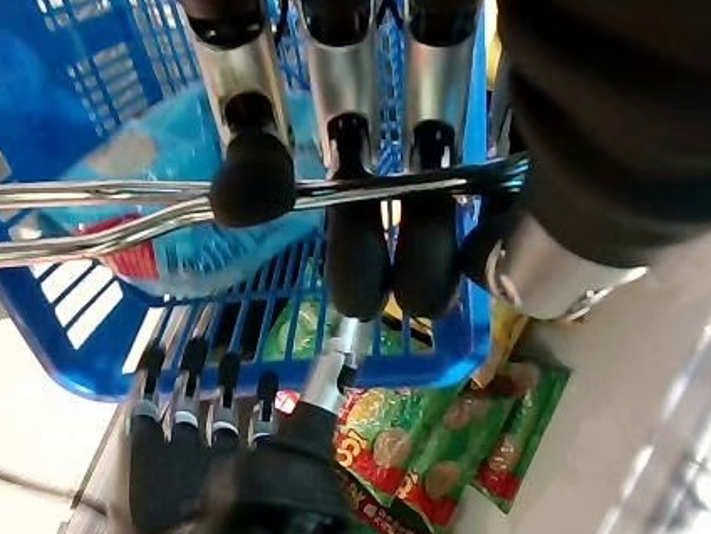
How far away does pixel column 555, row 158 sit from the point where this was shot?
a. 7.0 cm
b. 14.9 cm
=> a. 7.0 cm
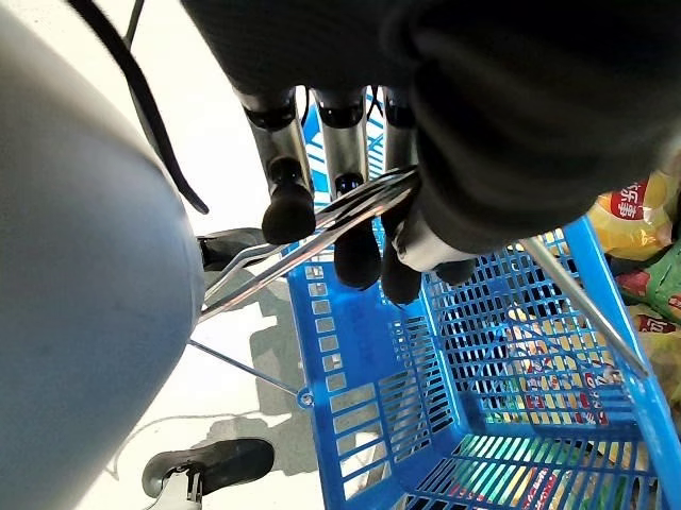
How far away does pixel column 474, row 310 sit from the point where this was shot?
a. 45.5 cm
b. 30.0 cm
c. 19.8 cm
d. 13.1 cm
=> a. 45.5 cm
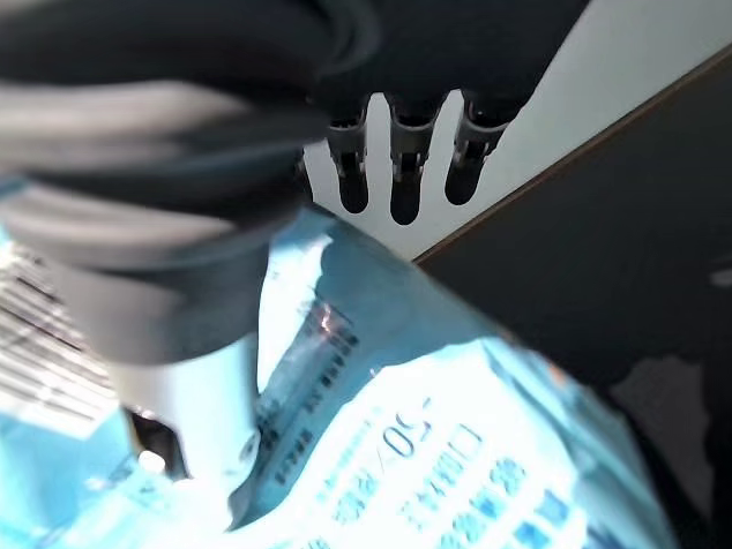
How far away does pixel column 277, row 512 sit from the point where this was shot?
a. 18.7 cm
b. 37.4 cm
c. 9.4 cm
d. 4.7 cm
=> c. 9.4 cm
